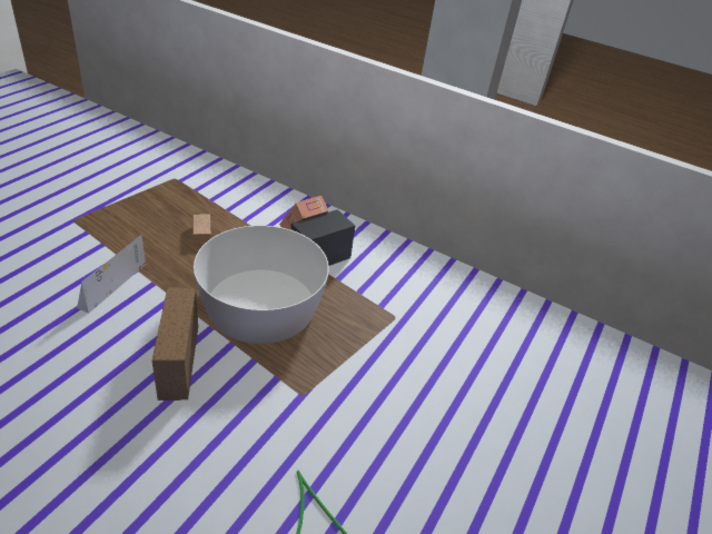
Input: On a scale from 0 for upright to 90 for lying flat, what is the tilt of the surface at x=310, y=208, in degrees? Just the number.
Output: 55
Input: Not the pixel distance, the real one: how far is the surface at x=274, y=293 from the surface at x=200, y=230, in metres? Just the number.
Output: 0.188
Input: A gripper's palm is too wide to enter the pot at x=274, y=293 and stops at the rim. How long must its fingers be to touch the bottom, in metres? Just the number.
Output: 0.081
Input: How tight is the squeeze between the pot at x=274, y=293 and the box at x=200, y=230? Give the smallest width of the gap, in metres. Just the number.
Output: 0.085
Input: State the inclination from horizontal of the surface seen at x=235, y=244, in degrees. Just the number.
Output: 81
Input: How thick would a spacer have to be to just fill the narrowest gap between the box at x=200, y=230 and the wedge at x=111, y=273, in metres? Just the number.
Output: 0.091
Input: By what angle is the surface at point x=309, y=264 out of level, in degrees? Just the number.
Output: 78
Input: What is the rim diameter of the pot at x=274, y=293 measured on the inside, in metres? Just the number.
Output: 0.198
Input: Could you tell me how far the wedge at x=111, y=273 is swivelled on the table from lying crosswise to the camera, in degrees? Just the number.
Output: 68
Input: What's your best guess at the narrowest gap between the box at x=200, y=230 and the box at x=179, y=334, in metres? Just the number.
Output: 0.200
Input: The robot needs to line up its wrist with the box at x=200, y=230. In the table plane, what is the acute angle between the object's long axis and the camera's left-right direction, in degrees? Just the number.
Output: 79
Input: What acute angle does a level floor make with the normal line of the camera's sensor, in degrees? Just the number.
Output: 39
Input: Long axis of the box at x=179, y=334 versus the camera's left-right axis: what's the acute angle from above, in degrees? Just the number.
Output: 84
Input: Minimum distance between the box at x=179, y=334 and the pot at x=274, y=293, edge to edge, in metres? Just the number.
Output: 0.006
